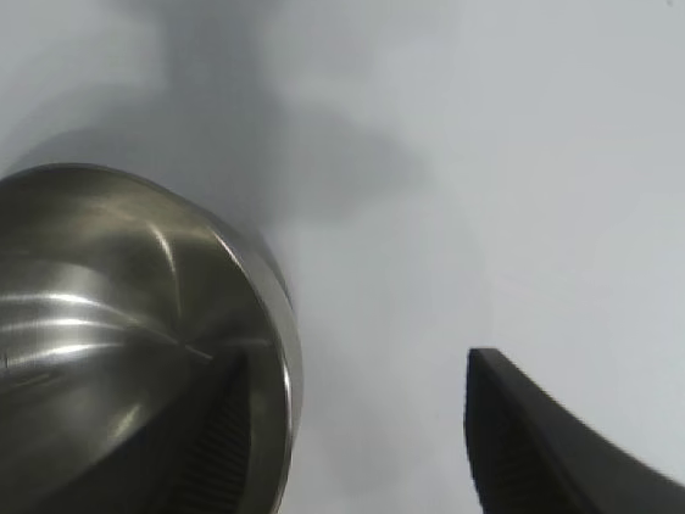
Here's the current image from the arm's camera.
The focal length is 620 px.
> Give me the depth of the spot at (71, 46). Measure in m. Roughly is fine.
approx. 0.36 m
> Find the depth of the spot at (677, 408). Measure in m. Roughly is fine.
approx. 0.30 m
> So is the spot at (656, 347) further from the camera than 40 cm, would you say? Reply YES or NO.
NO
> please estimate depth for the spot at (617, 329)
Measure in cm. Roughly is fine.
approx. 30 cm
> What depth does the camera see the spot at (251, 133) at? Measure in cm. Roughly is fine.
approx. 34 cm
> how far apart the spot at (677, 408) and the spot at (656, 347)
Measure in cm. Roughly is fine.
approx. 3 cm
